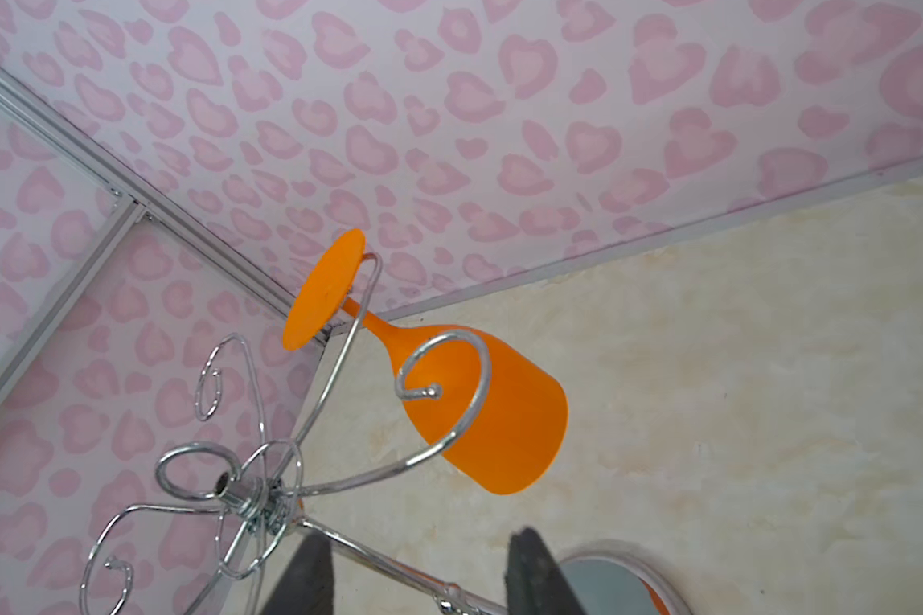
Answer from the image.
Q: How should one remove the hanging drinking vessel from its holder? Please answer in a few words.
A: Grip it gently and slide its stem free.
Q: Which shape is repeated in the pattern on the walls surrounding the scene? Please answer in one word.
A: Hearts
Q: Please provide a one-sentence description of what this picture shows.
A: An orange stemmed goblet hangs from a curled metal rack above a beige surface, with pink patterned walls behind it and gripper fingers at the lower edge.
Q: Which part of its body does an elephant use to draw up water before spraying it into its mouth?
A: An elephant uses its trunk to draw up water.
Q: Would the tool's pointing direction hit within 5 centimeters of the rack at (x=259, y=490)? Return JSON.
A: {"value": false}
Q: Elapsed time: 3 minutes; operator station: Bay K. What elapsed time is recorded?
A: The recorded elapsed time is 3 minutes.
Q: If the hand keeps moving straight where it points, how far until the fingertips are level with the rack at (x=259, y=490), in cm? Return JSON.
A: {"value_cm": 10.8}
